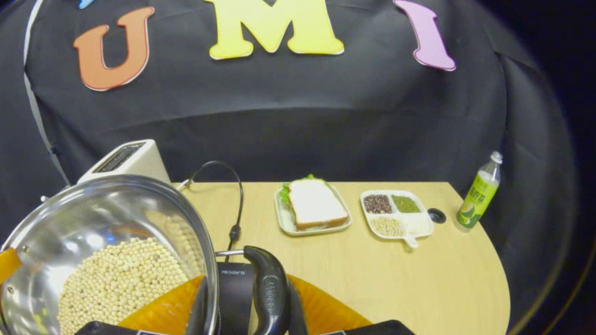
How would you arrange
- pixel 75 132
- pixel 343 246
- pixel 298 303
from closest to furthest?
pixel 298 303 → pixel 343 246 → pixel 75 132

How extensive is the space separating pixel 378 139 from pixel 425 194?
9.30 inches

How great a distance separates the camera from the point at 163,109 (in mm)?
547

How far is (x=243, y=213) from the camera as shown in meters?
0.46

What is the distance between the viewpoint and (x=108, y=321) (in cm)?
9.2

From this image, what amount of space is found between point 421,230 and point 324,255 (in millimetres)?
225

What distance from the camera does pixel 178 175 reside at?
65.2 centimetres

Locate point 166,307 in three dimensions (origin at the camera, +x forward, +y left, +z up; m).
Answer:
(0.074, 0.061, -0.079)

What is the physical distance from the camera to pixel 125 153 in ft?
1.29

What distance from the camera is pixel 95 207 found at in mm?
175

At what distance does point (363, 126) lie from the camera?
647mm

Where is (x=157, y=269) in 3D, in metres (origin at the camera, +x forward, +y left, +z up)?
(0.160, 0.130, -0.110)

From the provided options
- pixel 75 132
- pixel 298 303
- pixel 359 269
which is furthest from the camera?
pixel 75 132

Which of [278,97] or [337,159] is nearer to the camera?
[278,97]

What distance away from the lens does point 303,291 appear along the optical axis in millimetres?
110

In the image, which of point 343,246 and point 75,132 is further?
point 75,132

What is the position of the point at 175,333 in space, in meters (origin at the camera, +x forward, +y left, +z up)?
(0.055, 0.044, -0.076)

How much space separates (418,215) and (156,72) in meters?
0.79

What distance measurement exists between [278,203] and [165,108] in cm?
45.0

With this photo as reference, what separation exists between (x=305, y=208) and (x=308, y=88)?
37.4cm

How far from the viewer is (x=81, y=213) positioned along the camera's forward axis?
16.5 centimetres

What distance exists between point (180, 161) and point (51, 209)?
511mm

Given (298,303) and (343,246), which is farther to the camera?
(343,246)
